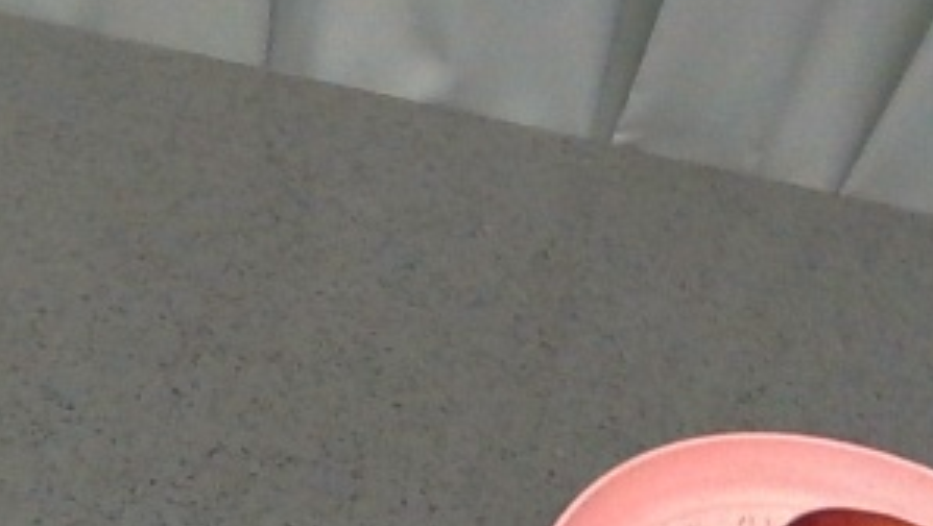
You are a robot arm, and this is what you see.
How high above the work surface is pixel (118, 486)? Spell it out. Zero centimetres
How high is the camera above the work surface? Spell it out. Thirty-three centimetres
